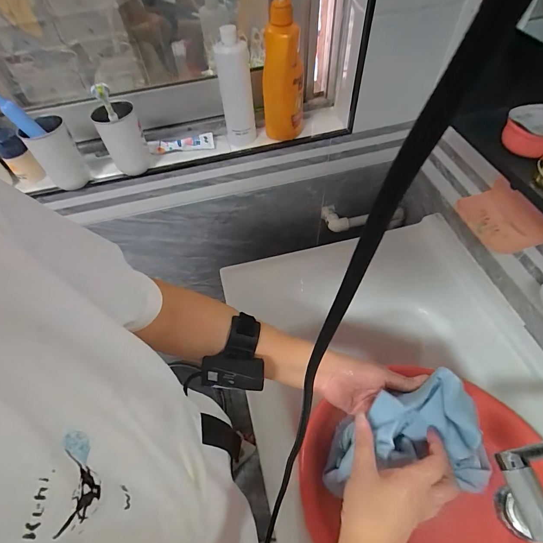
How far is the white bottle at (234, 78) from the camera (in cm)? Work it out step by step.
Edges: (225, 24), (246, 147)
True span ~ 24.2 cm
Apparent span = sqrt((246 - 225)**2 + (147 - 24)**2) = 125 px
Focal length ~ 330 px
Depth = focal length * true span / apparent span = 330 * 24.2 / 125 = 63.9 cm
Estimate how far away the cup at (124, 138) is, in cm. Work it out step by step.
Edges: (113, 102), (142, 174)
True span ~ 14.4 cm
Apparent span = sqrt((142 - 113)**2 + (174 - 102)**2) = 78 px
Depth = focal length * true span / apparent span = 330 * 14.4 / 78 = 60.9 cm
